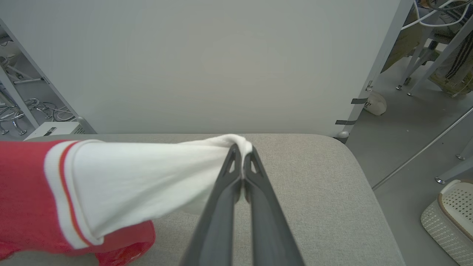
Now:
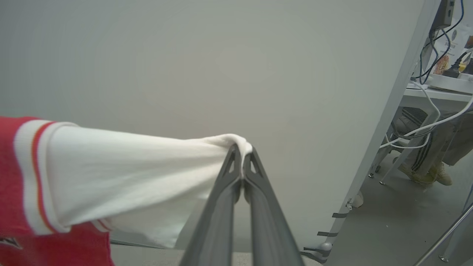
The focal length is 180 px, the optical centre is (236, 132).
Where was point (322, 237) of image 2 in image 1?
[340, 126]
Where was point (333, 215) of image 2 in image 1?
[352, 101]
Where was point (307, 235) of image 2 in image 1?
[325, 125]
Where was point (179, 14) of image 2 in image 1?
out of view
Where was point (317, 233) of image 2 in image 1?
[336, 122]
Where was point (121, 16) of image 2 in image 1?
out of view
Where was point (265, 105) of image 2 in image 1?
out of view
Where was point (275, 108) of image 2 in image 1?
out of view
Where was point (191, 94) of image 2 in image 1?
out of view
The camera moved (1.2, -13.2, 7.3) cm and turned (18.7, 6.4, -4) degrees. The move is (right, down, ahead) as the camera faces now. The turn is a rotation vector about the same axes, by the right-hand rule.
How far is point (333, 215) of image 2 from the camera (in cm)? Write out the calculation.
Same point in image 1: (352, 101)
Lens distortion: small
Without the rotation = (352, 101) rotated by (-18.7, -6.4, 4) degrees = (325, 167)
Shift in y = 167 - 215 = -48 px
Pixels from centre = 167 - 132 = 35 px
Depth = (focal length · move down - pixels from centre · move ahead) / shift = (180 · (-13.2) - 35 · 7.3) / (-48) = (-2376 - 255.5) / (-48) = -2631.5 / (-48) = 54.8 cm
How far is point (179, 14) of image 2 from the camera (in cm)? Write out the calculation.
Same point in image 1: out of view, so can't triangulate
Depth by eye ≈ 34.8 cm
